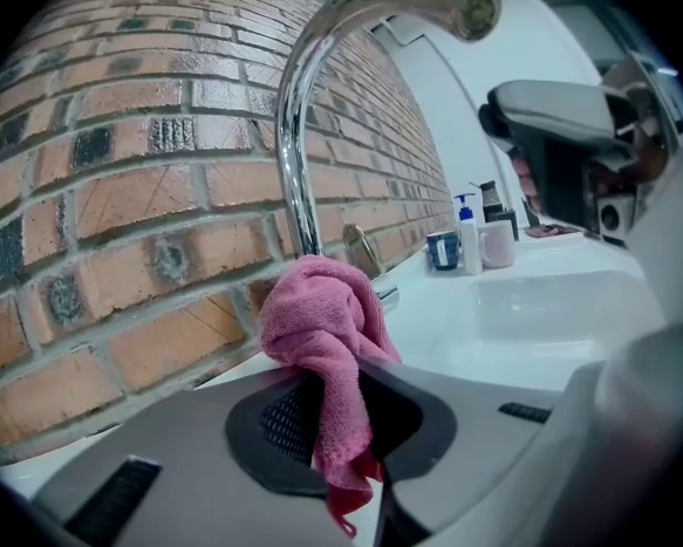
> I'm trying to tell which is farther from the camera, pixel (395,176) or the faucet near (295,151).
My answer is pixel (395,176).
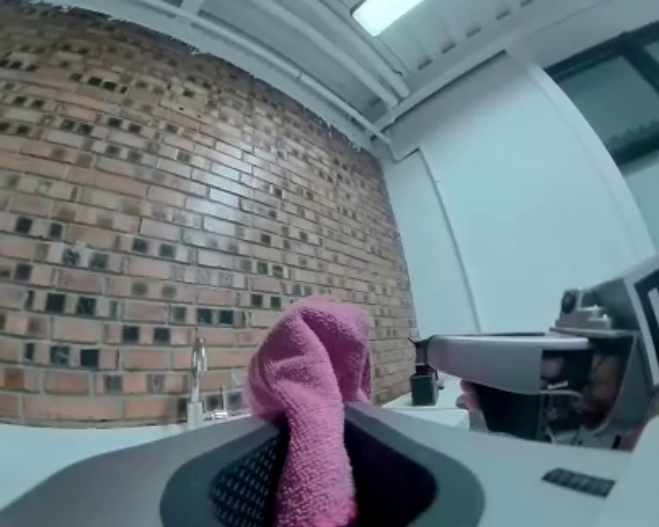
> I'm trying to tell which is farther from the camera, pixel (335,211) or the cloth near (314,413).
My answer is pixel (335,211).
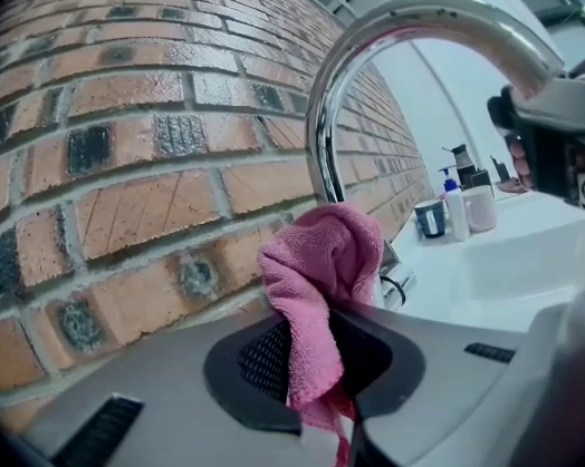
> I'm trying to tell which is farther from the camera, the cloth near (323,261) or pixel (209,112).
My answer is pixel (209,112).
